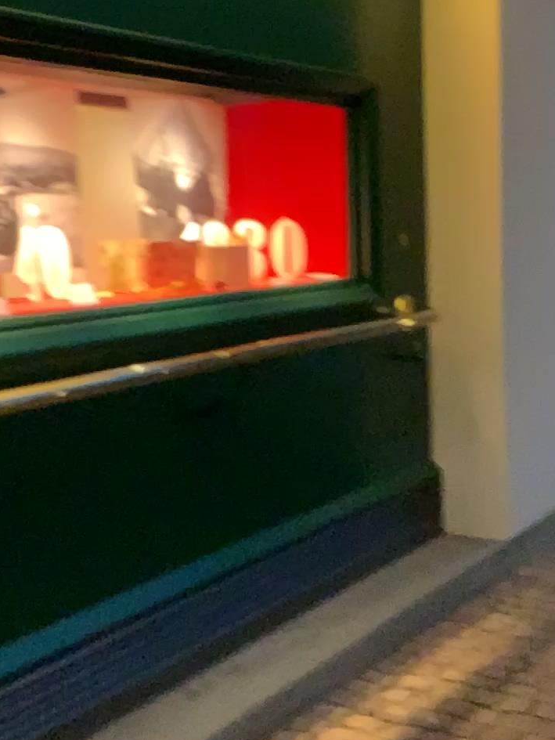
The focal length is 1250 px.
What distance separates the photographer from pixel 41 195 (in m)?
3.80

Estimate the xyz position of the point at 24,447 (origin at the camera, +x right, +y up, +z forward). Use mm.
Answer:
(-600, -184, 2988)

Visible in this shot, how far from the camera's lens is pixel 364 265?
455cm

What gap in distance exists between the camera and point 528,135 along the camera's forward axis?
4.92m

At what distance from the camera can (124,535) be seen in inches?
131

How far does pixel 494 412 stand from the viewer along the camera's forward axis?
4874 millimetres

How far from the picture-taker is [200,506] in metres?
3.62

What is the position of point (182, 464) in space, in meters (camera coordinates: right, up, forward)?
(-0.27, -0.27, 3.54)

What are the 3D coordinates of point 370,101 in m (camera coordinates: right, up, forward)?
(0.33, 0.96, 4.49)

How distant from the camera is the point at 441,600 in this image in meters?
4.44

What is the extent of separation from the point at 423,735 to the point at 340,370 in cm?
136

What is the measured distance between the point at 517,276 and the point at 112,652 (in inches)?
95.7

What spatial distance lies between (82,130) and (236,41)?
1.99 ft

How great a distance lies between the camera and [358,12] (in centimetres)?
450

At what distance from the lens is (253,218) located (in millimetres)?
4638
